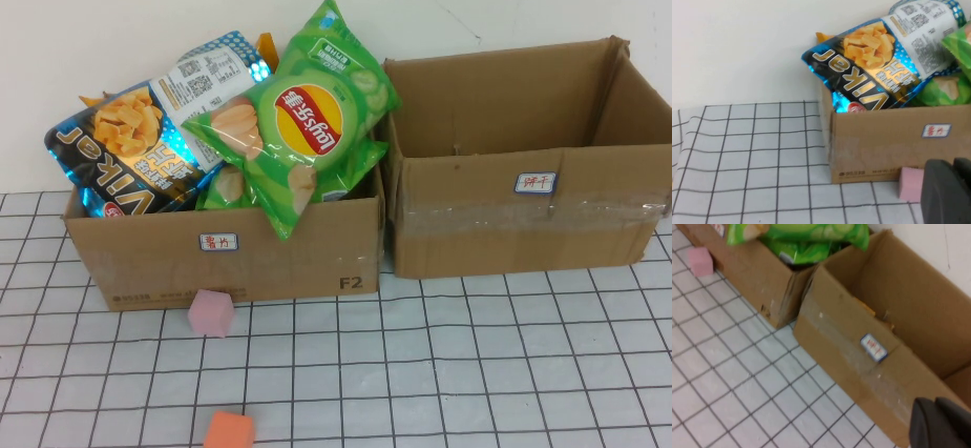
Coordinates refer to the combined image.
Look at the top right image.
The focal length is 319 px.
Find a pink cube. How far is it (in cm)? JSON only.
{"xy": [911, 183], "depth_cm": 46.5}
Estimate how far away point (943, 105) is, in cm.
41.5
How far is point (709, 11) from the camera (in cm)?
52.4
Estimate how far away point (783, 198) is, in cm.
48.4
